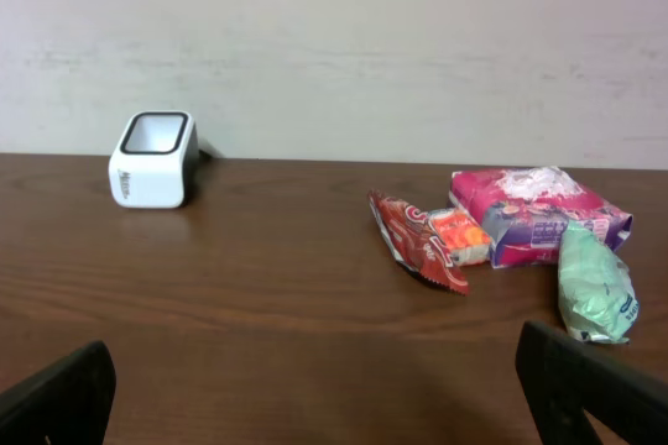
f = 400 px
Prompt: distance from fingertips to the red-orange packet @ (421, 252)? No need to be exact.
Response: 29 cm

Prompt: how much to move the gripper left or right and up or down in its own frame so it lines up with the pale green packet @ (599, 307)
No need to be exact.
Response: right: 21 cm / down: 10 cm

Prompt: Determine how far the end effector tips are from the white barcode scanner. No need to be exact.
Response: 41 cm

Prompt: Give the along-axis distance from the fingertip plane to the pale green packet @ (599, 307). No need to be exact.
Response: 17 cm

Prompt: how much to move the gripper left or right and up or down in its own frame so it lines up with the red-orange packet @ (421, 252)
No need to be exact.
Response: right: 10 cm / down: 11 cm

